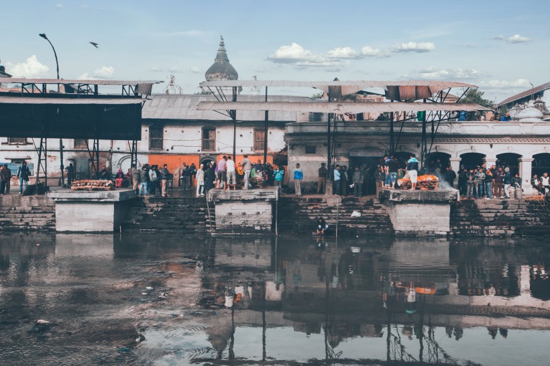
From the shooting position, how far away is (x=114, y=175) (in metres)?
34.6

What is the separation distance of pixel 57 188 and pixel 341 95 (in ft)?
50.0

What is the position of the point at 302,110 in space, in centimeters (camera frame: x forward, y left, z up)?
(2322, -117, 302)

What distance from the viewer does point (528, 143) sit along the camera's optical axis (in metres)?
27.3

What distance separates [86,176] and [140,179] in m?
12.0

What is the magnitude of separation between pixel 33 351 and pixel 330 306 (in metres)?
6.20

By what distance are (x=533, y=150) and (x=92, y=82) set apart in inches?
832

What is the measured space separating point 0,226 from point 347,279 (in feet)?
49.7

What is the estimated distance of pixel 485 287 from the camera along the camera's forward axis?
562 inches

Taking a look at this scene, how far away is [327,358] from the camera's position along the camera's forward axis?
978 cm

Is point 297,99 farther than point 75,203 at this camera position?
Yes

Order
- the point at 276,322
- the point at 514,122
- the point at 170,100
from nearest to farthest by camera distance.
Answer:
the point at 276,322 < the point at 514,122 < the point at 170,100

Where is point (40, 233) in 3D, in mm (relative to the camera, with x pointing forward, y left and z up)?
(22062, 9343, -2018)

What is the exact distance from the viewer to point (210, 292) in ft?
44.4

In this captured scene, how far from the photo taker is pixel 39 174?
34.5m

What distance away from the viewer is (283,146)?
36969mm

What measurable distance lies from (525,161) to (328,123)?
10.3 meters

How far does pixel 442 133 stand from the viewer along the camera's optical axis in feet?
90.7

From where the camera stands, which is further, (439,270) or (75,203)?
(75,203)

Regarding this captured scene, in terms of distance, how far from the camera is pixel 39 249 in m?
18.8

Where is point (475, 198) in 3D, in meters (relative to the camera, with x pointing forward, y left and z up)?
(23.31, -8.43, -0.66)

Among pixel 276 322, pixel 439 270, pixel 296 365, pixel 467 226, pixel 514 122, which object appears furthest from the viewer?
pixel 514 122

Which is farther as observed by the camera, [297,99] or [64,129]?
[297,99]
